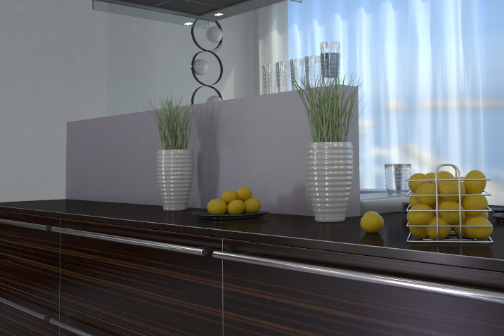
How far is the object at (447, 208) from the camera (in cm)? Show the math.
Edge pixels: (438, 207), (458, 207)
Physical size ≈ 4.6 cm
Size in pixels = 458 − 438 = 20 px
Focal length ≈ 620 px
Distance = focal length × physical size ÷ size in pixels = 620 × 4.6 ÷ 20 = 142.6 cm
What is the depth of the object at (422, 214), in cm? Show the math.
Edge pixels: (406, 215), (434, 215)
Physical size ≈ 6.3 cm
Size in pixels = 434 − 406 = 28 px
Distance = focal length × physical size ÷ size in pixels = 620 × 6.3 ÷ 28 = 139.5 cm
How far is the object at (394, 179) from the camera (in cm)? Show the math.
Edge pixels: (393, 163), (393, 194)
Physical size ≈ 12.1 cm
Size in pixels = 194 − 163 = 31 px
Distance = focal length × physical size ÷ size in pixels = 620 × 12.1 ÷ 31 = 242.0 cm
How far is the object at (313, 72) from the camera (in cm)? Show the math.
Edge pixels: (312, 55), (314, 86)
Physical size ≈ 11.1 cm
Size in pixels = √((314 − 312)² + (86 − 55)²) = 31 px
Distance = focal length × physical size ÷ size in pixels = 620 × 11.1 ÷ 31 = 222.0 cm
